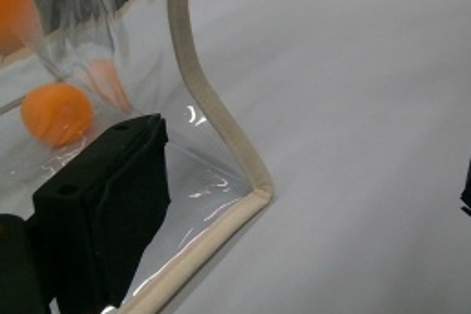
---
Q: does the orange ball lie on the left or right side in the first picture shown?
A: Left
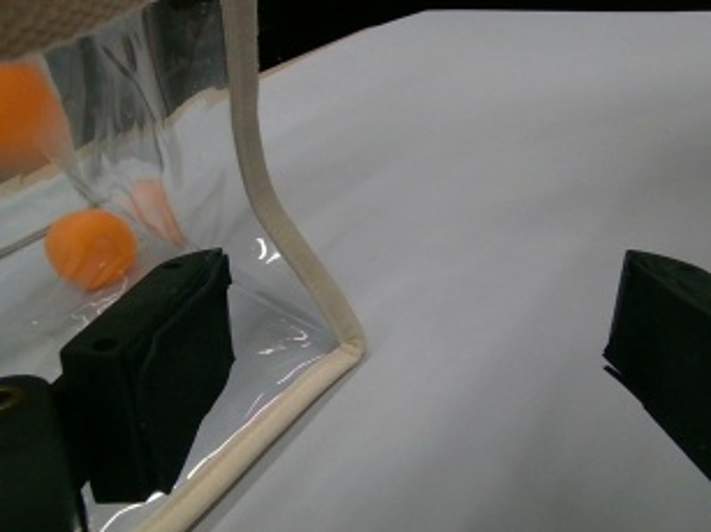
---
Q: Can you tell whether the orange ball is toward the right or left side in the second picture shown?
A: Left
